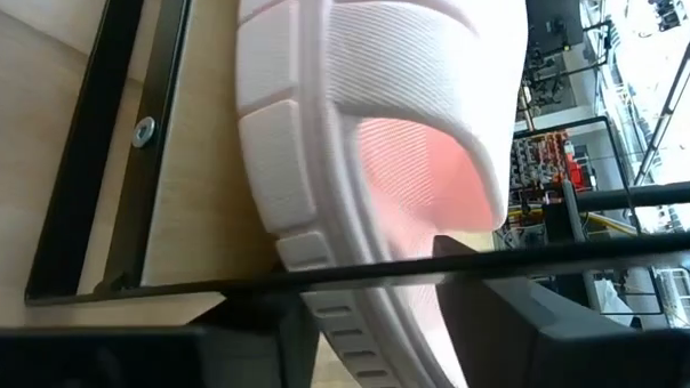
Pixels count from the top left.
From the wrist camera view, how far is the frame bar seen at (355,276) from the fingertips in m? 0.053
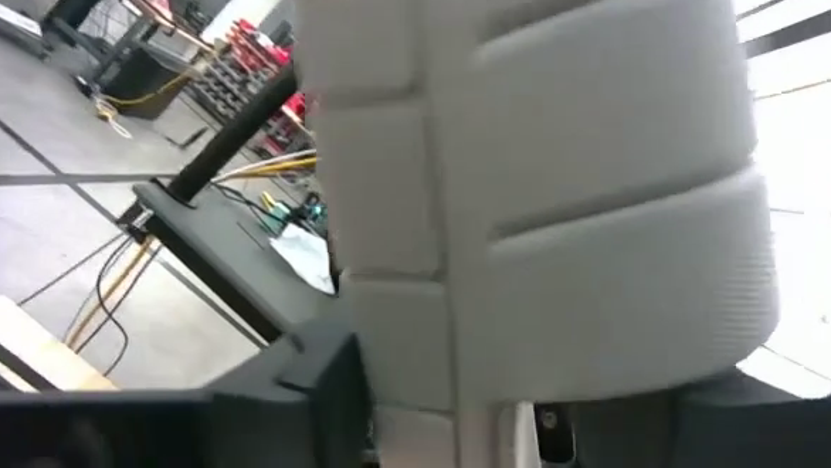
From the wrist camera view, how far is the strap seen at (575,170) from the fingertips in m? 0.053
